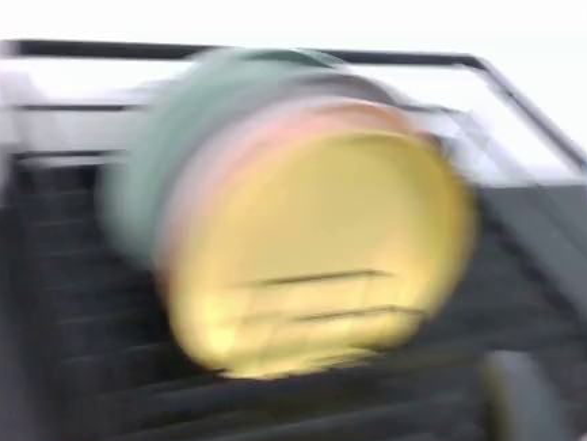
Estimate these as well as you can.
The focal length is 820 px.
the rack @ (164, 50) depth (inches): 24
range to the spot at pixel (576, 88) (inches): 31
the spot at pixel (269, 320)/the spot at pixel (458, 354) closer to camera: spot at pixel (269, 320)
